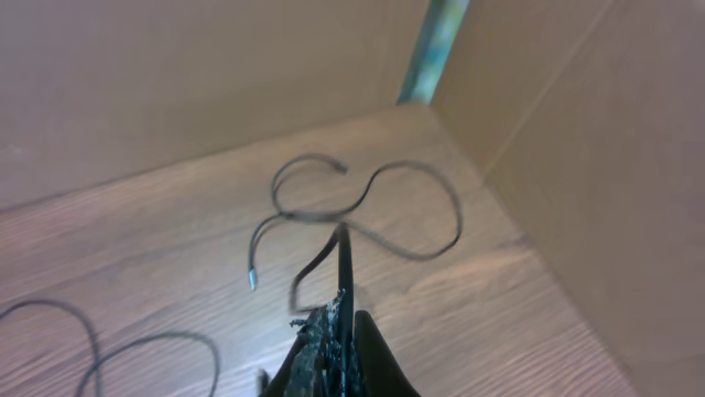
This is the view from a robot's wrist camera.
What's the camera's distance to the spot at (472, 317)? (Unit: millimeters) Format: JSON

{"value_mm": 575}

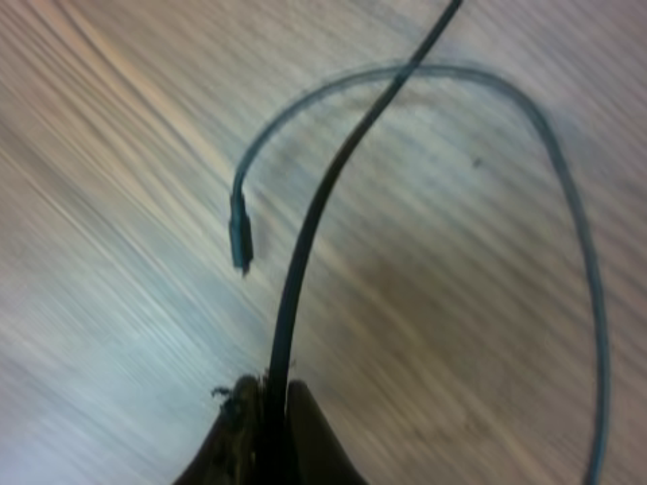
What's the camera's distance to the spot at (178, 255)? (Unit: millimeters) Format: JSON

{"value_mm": 234}

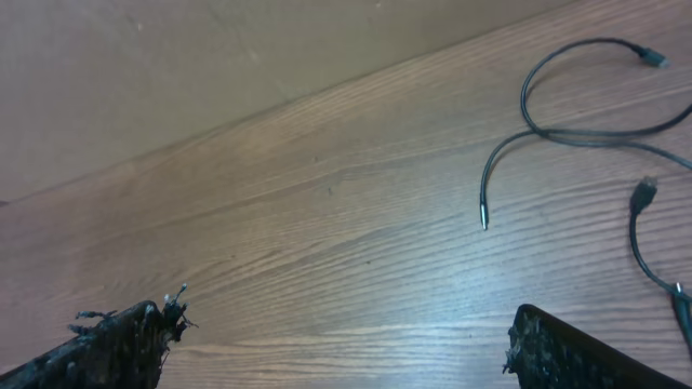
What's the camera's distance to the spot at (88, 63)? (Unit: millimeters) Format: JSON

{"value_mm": 499}

